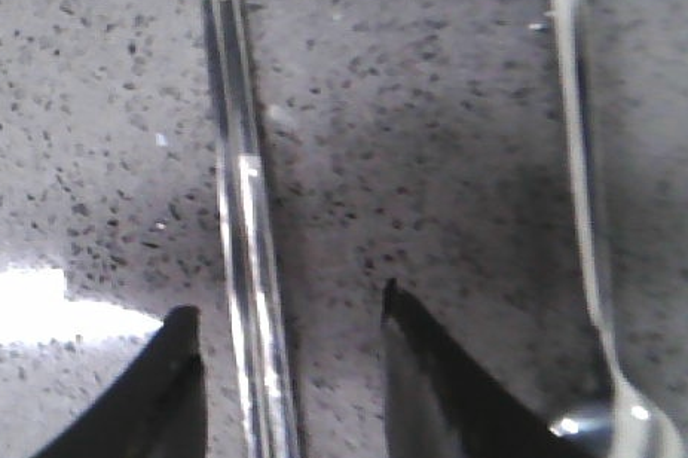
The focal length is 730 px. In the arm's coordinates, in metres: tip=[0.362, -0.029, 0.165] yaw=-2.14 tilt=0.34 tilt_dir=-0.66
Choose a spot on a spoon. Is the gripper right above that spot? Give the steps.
Spoon: pixel (623, 430)
Spot straight below the gripper: (289, 289)
Offset right in the picture ≈ 0.076 m
Offset up in the picture ≈ -0.034 m
Picture right, in the arm's axes = (cos(yaw), sin(yaw)) = (cos(-2.14), sin(-2.14)) = (-0.539, -0.842)
Picture up, in the arm's axes = (-sin(yaw), cos(yaw)) = (0.842, -0.539)
Move = offset right * picture right + offset up * picture up = 0.076 * (-0.539, -0.842) + (-0.034) * (0.842, -0.539) = (-0.070, -0.046) m
Target = tip + move = (0.362, -0.029) + (-0.070, -0.046) = (0.292, -0.075) m
Length of the move = sqrt((-0.070)^2 + (-0.046)^2) = 0.084 m
Lined up (within 0.02 m)? 0.084 >= 0.02, so no
